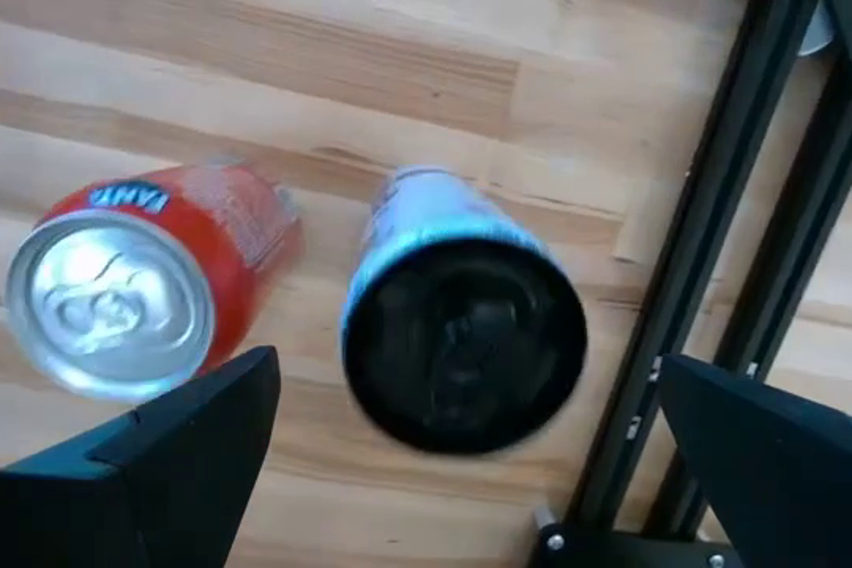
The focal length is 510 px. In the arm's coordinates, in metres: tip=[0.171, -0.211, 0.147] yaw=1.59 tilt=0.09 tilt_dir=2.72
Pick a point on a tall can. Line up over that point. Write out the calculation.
Tall can: at (463, 344)
Going straight down, the gripper lands at: (477, 362)
Gap right in the picture ≈ -0.003 m
Gap up in the picture ≈ 0.004 m
Picture right, in the arm's axes = (cos(yaw), sin(yaw)) = (cos(1.59), sin(1.59)) = (-0.019, 1.000)
Picture up, in the arm's axes = (-sin(yaw), cos(yaw)) = (-1.000, -0.019)
Move = gap right × picture right + gap up × picture up = -0.003 × (-0.019, 1.000) + 0.004 × (-1.000, -0.019) = (-0.004, -0.003) m
Goal = tip + move = (0.171, -0.211) + (-0.004, -0.003) = (0.167, -0.214) m
Length of the move = √((-0.004)² + (-0.003)²) = 0.005 m
Lined up to begin with (within 0.02 m)? 0.005 < 0.02, so yes
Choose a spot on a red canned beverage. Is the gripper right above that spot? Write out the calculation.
Red canned beverage: at (150, 257)
Going straight down, the gripper lands at: (477, 362)
Gap right in the picture ≈ -0.084 m
Gap up in the picture ≈ 0.018 m
Picture right, in the arm's axes = (cos(yaw), sin(yaw)) = (cos(1.59), sin(1.59)) = (-0.019, 1.000)
Picture up, in the arm's axes = (-sin(yaw), cos(yaw)) = (-1.000, -0.019)
Move = gap right × picture right + gap up × picture up = -0.084 × (-0.019, 1.000) + 0.018 × (-1.000, -0.019) = (-0.016, -0.084) m
Goal = tip + move = (0.171, -0.211) + (-0.016, -0.084) = (0.155, -0.295) m
Length of the move = √((-0.016)² + (-0.084)²) = 0.086 m
Lined up (within 0.02 m)? 0.086 ≥ 0.02, so no
